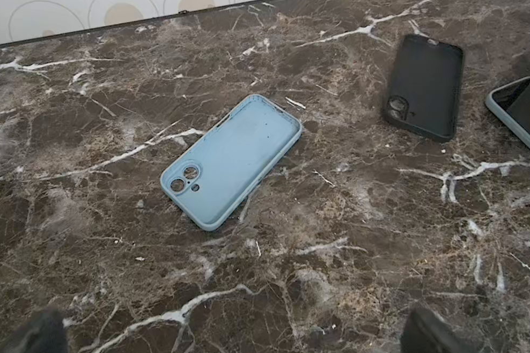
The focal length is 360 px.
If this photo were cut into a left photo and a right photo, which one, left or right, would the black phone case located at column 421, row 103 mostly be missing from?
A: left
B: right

A

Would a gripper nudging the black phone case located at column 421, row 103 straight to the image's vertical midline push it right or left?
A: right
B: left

B

